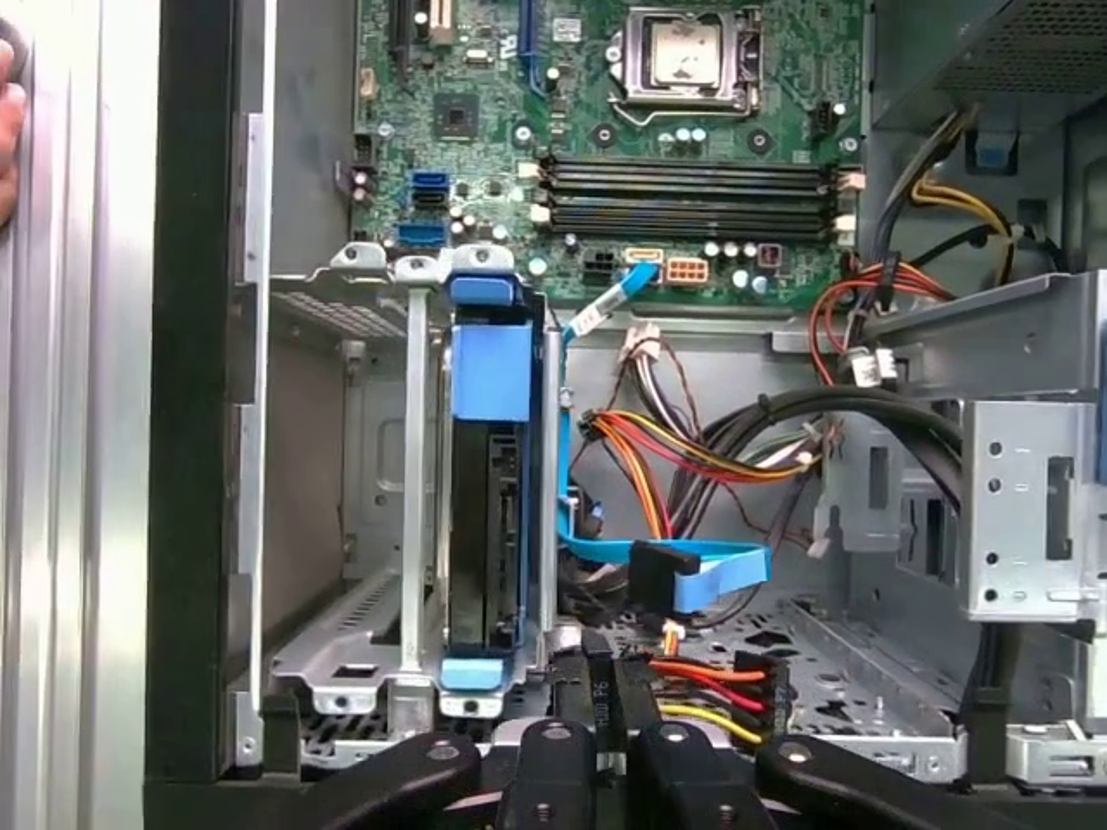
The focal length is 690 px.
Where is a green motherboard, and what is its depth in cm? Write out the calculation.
Position in the image: (597, 137)
Endpoints: (355, 155), (860, 155)
Size in the image = 860 - 355 = 505 px
Real size ~ 24.6 cm
Distance = focal length * real size / size in the image = 690 * 24.6 / 505 = 33.6 cm
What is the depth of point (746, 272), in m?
0.328
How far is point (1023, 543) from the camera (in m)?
0.188
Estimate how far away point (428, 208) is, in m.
0.331
